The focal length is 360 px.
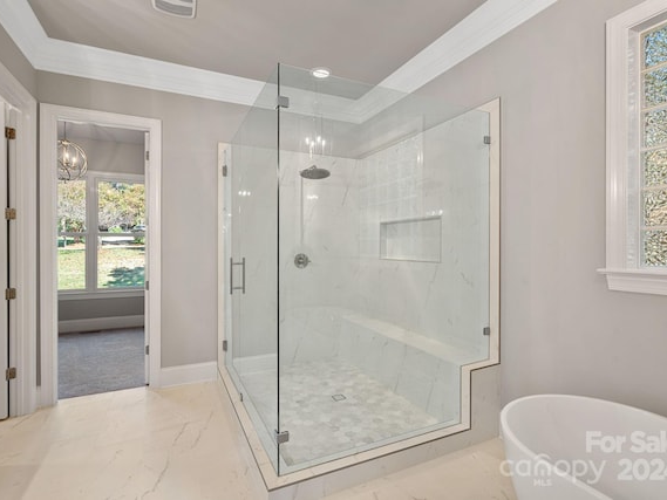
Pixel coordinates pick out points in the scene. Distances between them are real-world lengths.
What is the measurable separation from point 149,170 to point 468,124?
244 cm

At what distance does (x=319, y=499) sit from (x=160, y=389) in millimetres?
1881

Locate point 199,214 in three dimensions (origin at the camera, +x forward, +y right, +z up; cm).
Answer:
(311, -115, 30)

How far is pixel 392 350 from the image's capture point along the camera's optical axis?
254 cm

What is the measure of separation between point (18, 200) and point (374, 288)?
2525 millimetres

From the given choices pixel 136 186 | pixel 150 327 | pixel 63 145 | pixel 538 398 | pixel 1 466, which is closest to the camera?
pixel 538 398

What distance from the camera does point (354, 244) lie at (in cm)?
253

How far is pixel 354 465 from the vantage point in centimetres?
174

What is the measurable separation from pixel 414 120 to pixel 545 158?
3.00ft

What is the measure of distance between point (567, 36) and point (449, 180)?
37.3 inches

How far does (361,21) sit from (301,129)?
2.82 feet

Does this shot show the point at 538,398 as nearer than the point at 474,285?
Yes

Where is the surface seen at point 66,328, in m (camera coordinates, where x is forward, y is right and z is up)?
(4.95, -3.66, -1.08)

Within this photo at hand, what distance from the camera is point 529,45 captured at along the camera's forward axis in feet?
6.73

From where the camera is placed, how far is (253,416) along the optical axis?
2.09 meters

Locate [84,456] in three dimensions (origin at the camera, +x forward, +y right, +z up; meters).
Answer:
(2.03, -1.39, -1.16)

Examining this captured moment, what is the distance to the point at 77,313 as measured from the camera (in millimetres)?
5057

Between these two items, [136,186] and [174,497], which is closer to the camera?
[174,497]

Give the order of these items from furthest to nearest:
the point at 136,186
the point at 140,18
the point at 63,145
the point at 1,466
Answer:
the point at 136,186, the point at 63,145, the point at 140,18, the point at 1,466

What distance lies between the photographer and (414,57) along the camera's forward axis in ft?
9.18

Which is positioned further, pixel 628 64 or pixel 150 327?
pixel 150 327

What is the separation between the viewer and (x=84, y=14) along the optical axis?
2288mm

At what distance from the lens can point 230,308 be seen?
2.98 meters
